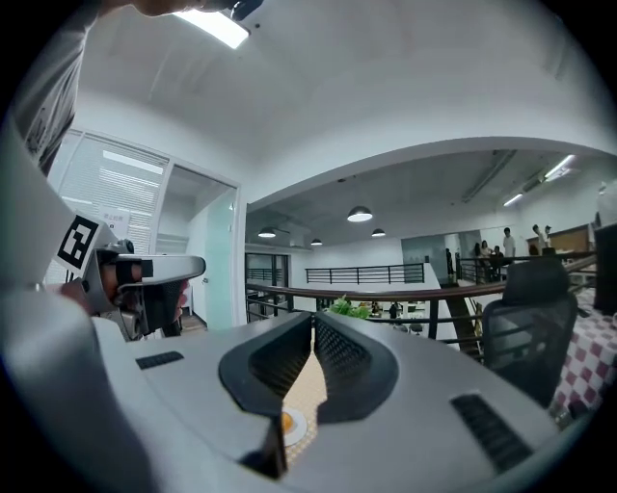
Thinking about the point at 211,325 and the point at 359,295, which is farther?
the point at 211,325

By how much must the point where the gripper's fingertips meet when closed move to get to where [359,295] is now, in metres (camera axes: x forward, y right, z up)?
(1.034, 0.392, -0.379)

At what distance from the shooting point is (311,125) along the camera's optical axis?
1.593m

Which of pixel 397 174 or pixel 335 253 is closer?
pixel 397 174

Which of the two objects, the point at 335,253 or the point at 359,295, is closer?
the point at 359,295

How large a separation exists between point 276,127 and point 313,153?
122.1cm

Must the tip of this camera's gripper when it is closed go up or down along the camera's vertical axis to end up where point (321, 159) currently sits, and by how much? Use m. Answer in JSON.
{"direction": "up", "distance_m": 0.951}

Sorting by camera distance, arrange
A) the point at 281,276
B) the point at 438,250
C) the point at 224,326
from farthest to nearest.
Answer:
the point at 281,276
the point at 438,250
the point at 224,326

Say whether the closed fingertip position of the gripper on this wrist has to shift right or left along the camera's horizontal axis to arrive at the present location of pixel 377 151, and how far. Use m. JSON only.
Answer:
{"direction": "right", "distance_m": 0.582}

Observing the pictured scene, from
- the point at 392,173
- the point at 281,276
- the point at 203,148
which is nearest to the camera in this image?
the point at 203,148

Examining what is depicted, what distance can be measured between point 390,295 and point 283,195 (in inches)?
64.17

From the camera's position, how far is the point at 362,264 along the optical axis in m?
6.440

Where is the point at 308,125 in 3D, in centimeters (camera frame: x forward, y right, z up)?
(163.3, -6.3, 157.4)

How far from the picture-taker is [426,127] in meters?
0.871

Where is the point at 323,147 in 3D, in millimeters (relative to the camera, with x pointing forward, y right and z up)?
(1439, 118, 1057)

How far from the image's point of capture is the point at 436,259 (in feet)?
16.528

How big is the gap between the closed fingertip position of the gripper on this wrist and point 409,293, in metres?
1.201

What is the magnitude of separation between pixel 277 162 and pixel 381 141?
1355 millimetres

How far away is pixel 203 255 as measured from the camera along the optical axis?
2.219 m

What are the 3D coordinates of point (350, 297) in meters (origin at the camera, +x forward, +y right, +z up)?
(1.176, 0.321, -0.459)

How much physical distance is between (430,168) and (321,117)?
3.146 m

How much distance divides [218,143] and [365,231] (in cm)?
579.5

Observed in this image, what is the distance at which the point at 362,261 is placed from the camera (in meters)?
6.450

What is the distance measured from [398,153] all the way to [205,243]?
2.949 m

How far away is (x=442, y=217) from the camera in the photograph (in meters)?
4.483

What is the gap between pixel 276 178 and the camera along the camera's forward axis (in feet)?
5.821

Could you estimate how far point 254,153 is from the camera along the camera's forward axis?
82.88 inches
